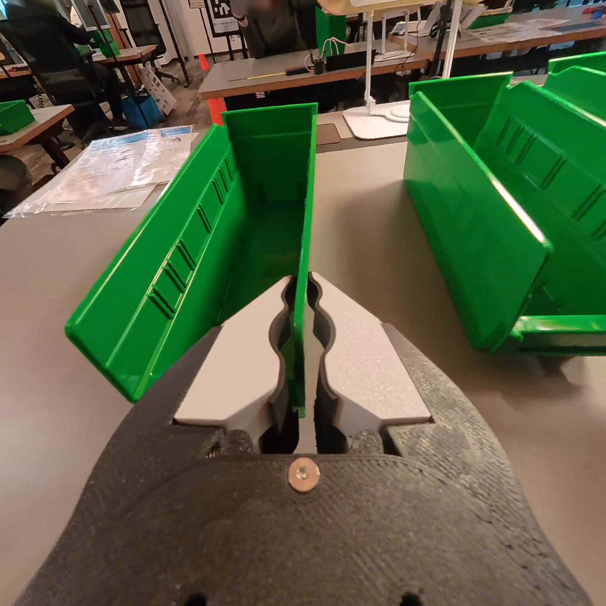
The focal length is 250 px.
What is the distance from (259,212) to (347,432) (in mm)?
306

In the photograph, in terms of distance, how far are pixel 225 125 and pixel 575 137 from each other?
12.26 inches

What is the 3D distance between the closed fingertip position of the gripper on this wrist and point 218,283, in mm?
110

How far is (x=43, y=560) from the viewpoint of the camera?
14.2 centimetres

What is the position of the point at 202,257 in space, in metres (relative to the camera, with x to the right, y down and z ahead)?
(-0.082, -0.037, 0.208)

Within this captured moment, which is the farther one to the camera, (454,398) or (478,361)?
(478,361)

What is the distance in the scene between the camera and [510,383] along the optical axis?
17.7 cm

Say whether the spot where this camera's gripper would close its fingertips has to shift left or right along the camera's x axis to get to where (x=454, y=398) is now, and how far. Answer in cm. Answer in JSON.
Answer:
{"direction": "right", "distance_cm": 4.1}

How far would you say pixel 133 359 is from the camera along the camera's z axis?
0.444ft

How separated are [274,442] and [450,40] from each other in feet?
2.222

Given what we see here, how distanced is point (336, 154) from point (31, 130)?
7.110 ft

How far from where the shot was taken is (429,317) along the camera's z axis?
216mm

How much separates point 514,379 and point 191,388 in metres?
0.211

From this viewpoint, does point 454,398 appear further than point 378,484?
Yes

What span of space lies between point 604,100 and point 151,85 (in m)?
4.411

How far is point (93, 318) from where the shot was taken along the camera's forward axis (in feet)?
0.381

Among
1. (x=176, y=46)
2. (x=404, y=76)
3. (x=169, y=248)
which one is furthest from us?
(x=176, y=46)

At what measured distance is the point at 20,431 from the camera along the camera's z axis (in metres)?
0.188

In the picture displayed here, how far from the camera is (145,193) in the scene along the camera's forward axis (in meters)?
0.395

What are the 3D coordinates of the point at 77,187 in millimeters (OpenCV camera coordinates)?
(-378, -194, 426)

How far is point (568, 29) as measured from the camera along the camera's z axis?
1.333 metres

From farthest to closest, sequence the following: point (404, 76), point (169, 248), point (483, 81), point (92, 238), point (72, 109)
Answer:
point (72, 109) > point (404, 76) > point (92, 238) > point (483, 81) > point (169, 248)

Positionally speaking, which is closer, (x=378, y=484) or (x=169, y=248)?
(x=378, y=484)

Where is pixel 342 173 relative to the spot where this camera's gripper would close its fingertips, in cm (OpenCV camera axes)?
(5.9, -17.6, 22.6)

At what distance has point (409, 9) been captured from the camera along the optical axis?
1.282m

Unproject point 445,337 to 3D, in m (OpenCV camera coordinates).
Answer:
(0.113, 0.028, 0.202)

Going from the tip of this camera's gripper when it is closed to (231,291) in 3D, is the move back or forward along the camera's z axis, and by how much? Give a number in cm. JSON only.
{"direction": "forward", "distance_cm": 9.7}
